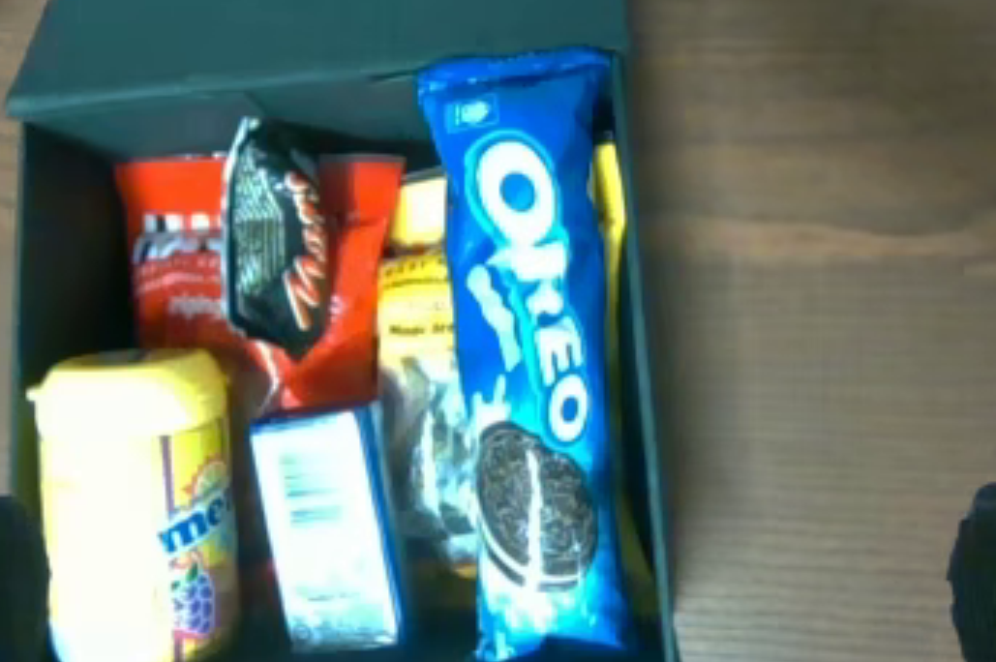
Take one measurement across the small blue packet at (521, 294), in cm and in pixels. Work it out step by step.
Real span ~ 16.6 cm
Opposite edges: (513, 58), (534, 649)
Span in the image = sqrt((534 - 513)**2 + (649 - 58)**2) = 591 px
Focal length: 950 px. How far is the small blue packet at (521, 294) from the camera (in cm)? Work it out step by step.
Distance = focal length * real span / span in the image = 950 * 16.6 / 591 = 26.7 cm
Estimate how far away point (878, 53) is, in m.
0.352
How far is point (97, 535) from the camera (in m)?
0.269
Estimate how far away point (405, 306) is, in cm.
30.1
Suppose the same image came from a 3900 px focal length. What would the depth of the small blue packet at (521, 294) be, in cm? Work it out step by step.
Distance = focal length * real span / span in the image = 3900 * 16.6 / 591 = 109.5 cm
